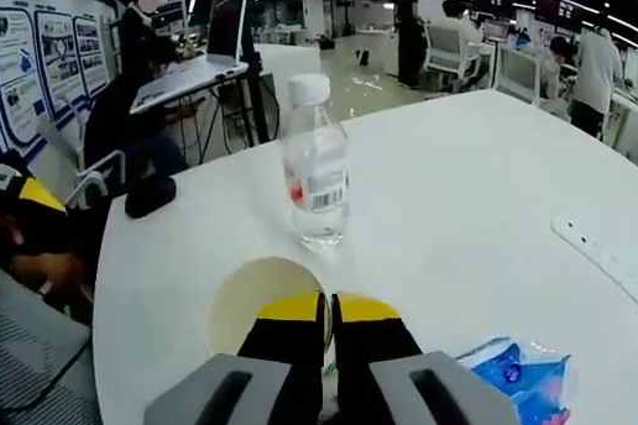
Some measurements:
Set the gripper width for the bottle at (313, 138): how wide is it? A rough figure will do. 54 mm
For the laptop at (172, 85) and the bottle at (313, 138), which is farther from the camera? The laptop
